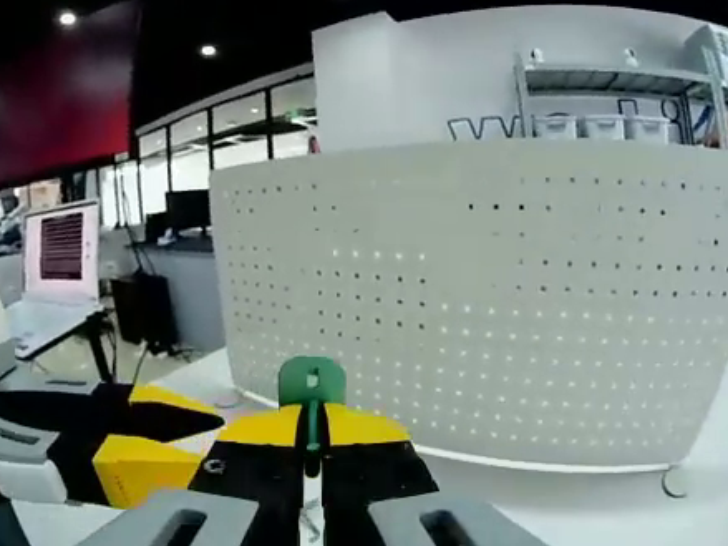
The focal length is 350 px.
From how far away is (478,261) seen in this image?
0.340 metres

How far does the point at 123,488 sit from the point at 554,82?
8.686ft

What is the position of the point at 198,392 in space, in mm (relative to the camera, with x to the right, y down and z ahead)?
(-283, 217, 543)

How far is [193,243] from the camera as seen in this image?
240.7cm

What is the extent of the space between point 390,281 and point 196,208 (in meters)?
2.756

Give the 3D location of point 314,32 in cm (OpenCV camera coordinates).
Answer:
(-37.0, -210.2, 253.0)

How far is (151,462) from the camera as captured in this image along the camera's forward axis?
99 millimetres

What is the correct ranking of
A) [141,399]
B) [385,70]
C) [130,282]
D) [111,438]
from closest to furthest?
1. [111,438]
2. [141,399]
3. [130,282]
4. [385,70]

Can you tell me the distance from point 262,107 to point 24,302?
12.454ft

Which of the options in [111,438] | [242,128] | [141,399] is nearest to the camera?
[111,438]

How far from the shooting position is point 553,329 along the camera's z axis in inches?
12.57

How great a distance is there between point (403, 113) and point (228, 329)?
2.464 metres

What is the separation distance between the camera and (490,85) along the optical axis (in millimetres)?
2311

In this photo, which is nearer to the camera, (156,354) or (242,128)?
(156,354)

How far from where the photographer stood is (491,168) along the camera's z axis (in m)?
0.311

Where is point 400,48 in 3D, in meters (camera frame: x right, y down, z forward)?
(0.366, -1.835, 2.478)

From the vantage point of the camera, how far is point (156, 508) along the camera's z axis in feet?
0.152

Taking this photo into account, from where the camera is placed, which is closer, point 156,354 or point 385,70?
point 156,354

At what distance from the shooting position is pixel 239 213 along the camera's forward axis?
46.2 cm

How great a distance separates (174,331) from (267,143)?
8.047 ft

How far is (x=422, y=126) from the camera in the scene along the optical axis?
102.37 inches

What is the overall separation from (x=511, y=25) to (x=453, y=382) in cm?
289.4

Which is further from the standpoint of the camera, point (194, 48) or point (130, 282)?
point (194, 48)
